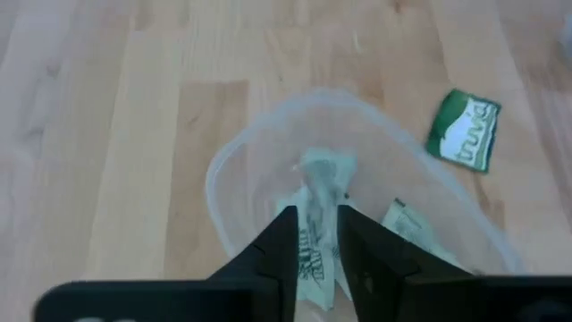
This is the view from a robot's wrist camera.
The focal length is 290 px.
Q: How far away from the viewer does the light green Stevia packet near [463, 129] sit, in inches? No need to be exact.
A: 7 inches.
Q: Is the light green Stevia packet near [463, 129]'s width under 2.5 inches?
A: Yes.
